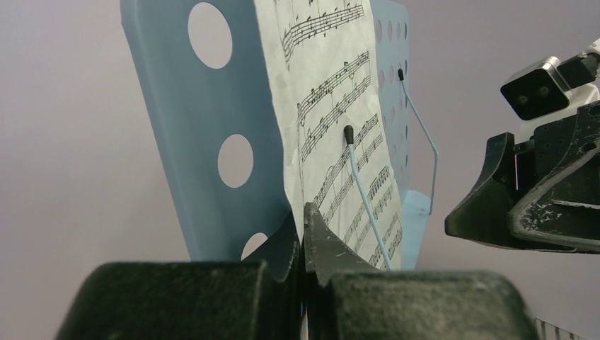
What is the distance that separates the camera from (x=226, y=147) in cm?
11.2

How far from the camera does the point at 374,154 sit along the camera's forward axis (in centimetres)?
25.5

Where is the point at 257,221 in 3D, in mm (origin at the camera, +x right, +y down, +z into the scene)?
(-20, 21, 128)

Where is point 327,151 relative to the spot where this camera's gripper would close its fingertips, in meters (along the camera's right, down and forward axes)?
(0.012, -0.030, 0.023)

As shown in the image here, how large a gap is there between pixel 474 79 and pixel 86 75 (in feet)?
2.387

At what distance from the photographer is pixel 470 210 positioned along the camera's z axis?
23.1 centimetres

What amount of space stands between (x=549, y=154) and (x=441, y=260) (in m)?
0.732

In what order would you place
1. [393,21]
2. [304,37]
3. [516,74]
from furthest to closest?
[393,21] → [516,74] → [304,37]

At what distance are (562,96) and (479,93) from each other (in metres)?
0.472

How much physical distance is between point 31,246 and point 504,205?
58.7cm

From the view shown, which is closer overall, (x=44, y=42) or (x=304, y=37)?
(x=304, y=37)

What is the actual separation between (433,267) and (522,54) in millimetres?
599

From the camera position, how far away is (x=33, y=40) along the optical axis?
1.251 feet

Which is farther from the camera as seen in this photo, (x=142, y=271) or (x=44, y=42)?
(x=44, y=42)

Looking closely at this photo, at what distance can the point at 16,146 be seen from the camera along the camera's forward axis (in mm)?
395

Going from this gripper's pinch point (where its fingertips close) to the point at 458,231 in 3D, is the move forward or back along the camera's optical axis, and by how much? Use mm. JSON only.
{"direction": "forward", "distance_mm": 74}

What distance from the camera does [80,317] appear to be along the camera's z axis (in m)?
0.031

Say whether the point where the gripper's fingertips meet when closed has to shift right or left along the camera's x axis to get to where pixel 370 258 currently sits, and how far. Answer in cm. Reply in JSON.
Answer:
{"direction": "right", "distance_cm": 1.7}

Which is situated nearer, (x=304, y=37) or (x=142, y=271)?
(x=142, y=271)

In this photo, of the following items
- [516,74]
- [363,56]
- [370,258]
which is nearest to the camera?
[370,258]

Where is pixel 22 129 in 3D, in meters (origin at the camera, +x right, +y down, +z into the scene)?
(-0.370, -0.054, 0.396)

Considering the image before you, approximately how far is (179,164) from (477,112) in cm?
74.8

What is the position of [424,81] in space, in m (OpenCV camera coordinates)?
(0.282, -0.209, 0.716)

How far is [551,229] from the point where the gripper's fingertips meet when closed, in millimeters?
151

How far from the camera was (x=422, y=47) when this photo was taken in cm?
69.3

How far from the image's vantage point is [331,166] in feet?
0.579

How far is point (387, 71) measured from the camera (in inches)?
12.08
